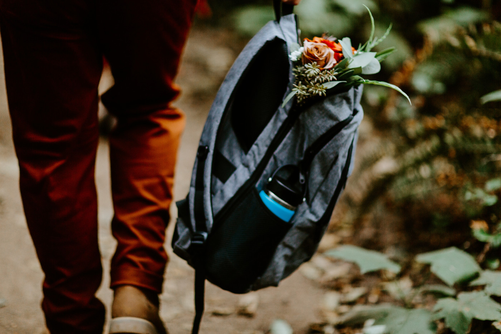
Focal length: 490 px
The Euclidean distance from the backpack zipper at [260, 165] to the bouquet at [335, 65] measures 0.223 m.
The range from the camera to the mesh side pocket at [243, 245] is 0.898 m.
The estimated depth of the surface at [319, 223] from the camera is 0.919 m.
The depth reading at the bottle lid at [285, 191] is 0.887 m.
